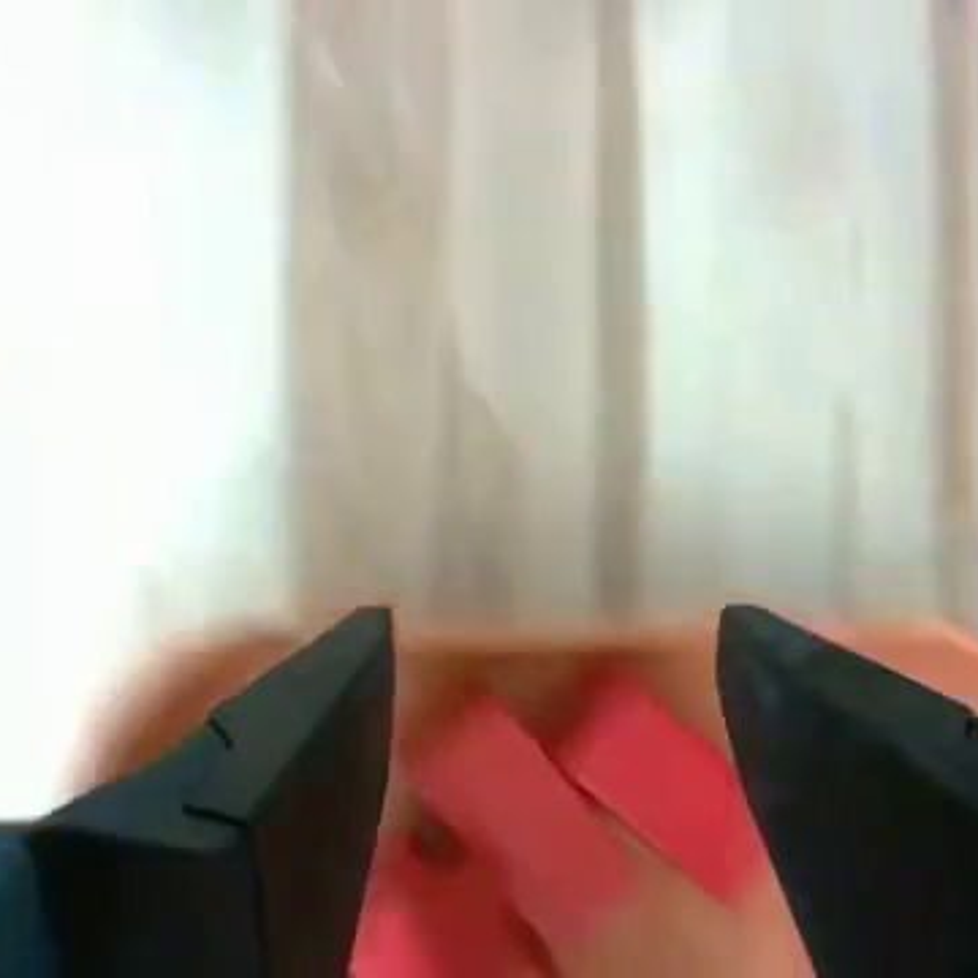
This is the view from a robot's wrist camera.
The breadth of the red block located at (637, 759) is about 3.1 cm.
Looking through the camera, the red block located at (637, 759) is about 22.6 cm away.
